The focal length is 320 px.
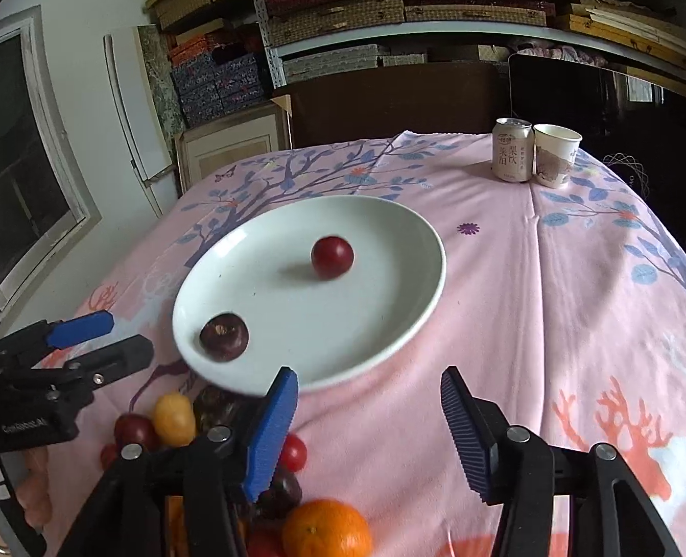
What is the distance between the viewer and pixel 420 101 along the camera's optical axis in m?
1.027

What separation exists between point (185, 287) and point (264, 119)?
3.718 feet

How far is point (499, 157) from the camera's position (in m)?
0.398

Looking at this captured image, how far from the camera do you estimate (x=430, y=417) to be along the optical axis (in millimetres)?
184

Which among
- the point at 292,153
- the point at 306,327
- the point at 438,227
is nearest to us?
the point at 306,327

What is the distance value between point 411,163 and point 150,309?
0.456 meters

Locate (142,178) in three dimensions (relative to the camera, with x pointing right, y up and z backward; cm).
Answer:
(-98.5, 49.3, -125.2)

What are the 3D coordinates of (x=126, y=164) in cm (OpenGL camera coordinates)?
(-102.5, 54.2, -115.3)

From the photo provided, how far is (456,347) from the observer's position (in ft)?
0.722

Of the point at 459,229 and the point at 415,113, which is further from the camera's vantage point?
the point at 415,113

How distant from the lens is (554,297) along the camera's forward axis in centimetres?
22.8

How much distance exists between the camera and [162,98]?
1.236m

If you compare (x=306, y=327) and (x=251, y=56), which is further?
(x=251, y=56)

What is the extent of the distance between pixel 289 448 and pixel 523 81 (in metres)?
1.187

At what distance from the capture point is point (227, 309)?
299 millimetres

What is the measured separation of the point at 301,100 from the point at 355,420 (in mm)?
1287

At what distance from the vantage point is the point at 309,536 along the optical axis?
0.111 metres

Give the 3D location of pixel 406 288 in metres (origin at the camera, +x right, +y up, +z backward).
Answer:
(0.054, -0.008, -0.264)

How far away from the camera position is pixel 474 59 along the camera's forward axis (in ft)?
2.974

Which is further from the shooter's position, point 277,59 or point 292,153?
point 277,59

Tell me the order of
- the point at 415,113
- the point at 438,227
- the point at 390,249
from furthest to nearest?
the point at 415,113, the point at 438,227, the point at 390,249

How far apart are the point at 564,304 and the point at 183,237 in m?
0.527

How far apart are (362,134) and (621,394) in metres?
1.219
